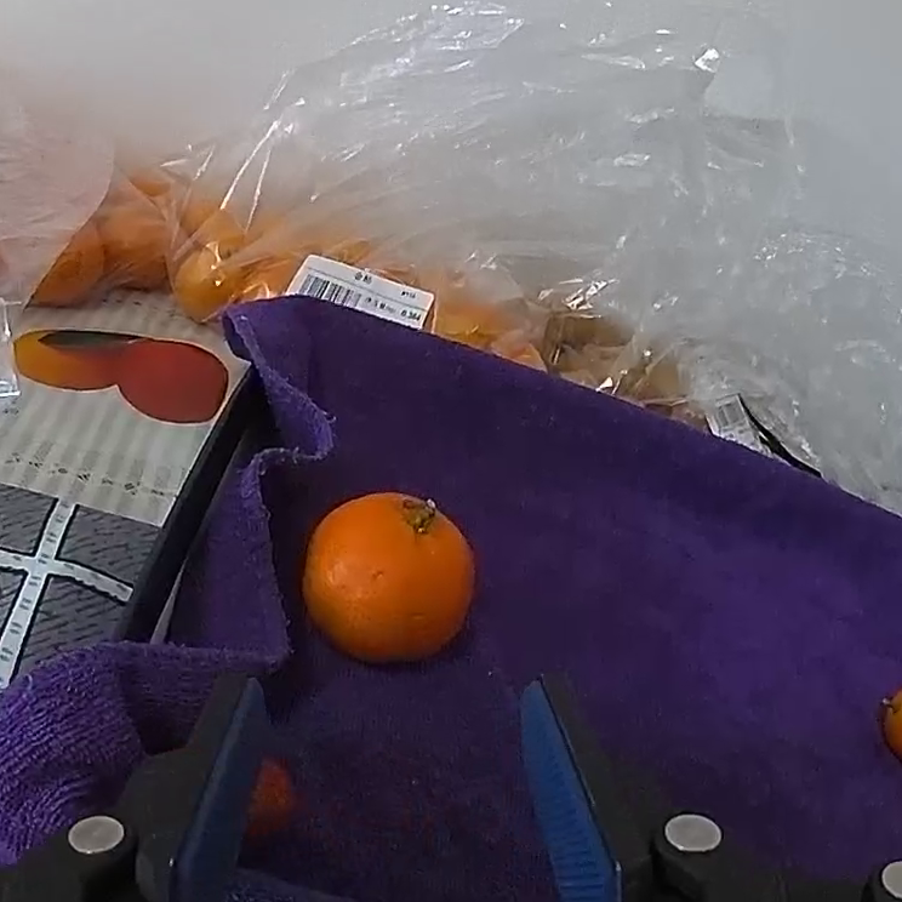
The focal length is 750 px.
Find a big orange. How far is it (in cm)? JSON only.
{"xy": [389, 577], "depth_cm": 16.8}
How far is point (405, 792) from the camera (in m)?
0.158
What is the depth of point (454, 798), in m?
0.160
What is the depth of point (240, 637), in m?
0.161
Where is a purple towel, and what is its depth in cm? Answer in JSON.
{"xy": [708, 535], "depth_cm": 27.8}
